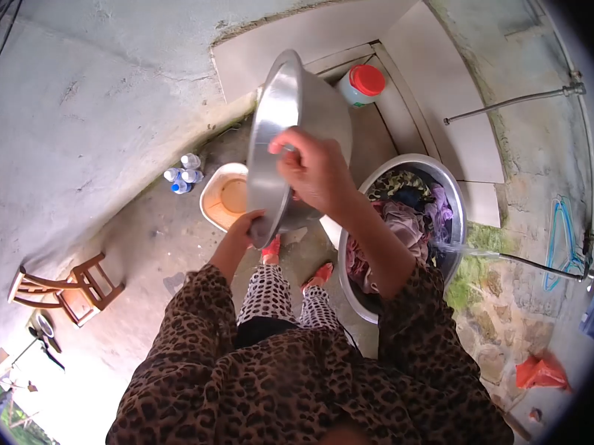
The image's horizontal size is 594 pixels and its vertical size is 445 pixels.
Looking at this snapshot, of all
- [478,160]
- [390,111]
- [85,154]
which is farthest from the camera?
[390,111]

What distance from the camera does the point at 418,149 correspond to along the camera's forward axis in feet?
3.165

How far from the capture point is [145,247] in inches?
43.49

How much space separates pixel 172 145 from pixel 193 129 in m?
0.109

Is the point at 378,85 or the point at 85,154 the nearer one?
the point at 85,154

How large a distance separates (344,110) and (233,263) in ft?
1.244

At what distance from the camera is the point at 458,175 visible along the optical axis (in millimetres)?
902

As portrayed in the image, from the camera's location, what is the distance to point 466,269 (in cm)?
115.1

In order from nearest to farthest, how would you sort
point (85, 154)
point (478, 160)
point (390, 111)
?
point (85, 154) < point (478, 160) < point (390, 111)

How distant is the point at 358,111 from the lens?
0.958 metres

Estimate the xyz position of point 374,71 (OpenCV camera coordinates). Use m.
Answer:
(0.336, -0.618, 0.756)

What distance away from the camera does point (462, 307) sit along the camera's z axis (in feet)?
4.294

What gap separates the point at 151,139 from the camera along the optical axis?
0.632 meters

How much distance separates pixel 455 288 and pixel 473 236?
55.0 cm

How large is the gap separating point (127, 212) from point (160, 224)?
0.754 ft

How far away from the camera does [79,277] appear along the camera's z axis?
0.789 meters

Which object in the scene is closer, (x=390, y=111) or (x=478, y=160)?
(x=478, y=160)

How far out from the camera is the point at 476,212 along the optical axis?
928mm

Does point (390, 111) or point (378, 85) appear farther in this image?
point (390, 111)

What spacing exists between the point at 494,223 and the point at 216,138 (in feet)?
5.056

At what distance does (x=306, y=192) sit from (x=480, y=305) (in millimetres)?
1666

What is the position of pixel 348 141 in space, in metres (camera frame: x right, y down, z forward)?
(0.087, -0.133, 0.359)

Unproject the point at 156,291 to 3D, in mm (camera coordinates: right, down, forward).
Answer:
(-847, 436, 1157)
